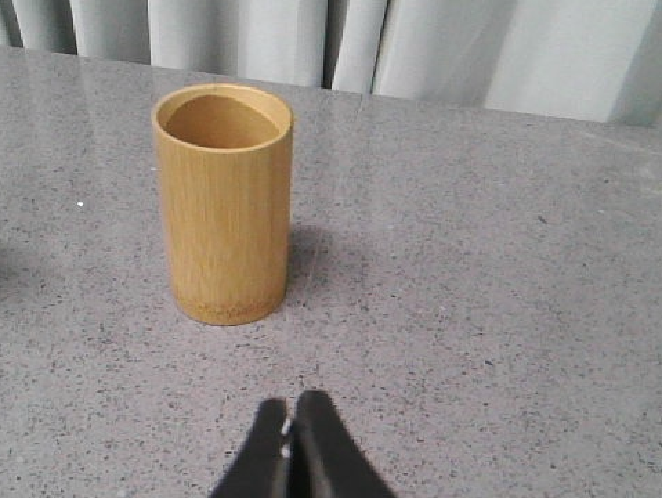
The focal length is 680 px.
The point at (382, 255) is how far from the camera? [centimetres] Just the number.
50.1
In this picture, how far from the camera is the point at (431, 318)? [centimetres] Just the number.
45.2
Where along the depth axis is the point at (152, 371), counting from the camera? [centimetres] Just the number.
39.4
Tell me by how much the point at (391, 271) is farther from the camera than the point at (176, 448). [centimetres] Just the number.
13.1
